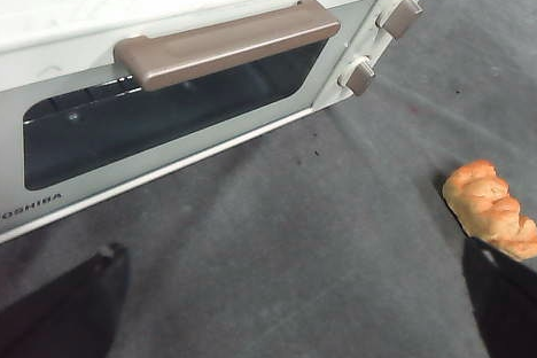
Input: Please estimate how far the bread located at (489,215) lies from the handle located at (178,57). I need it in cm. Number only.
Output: 34.8
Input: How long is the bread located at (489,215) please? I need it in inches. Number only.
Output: 3.9
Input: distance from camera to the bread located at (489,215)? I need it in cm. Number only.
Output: 48.2
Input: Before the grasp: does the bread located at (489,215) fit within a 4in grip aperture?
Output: yes
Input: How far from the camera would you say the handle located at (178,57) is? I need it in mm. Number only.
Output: 251
